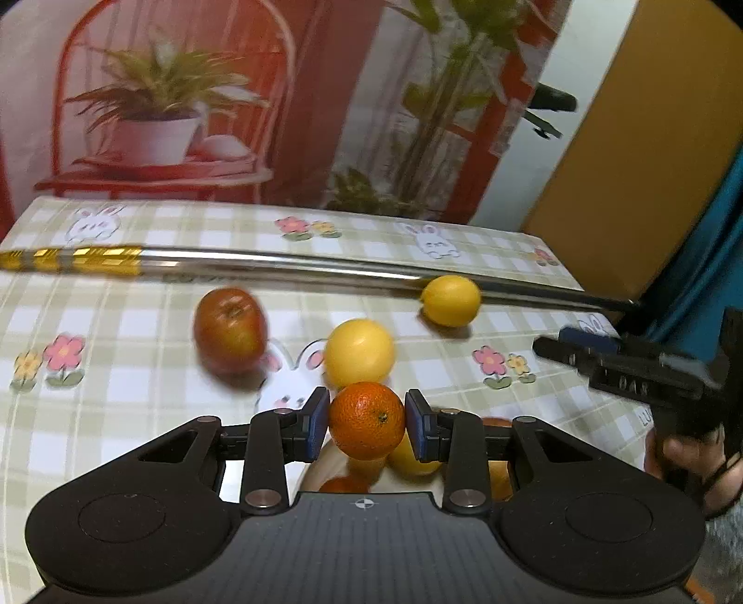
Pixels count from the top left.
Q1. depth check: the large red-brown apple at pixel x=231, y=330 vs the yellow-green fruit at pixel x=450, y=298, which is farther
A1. The yellow-green fruit

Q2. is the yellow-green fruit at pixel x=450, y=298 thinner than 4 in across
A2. Yes

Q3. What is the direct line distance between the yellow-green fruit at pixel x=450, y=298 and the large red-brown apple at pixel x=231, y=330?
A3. 0.211 m

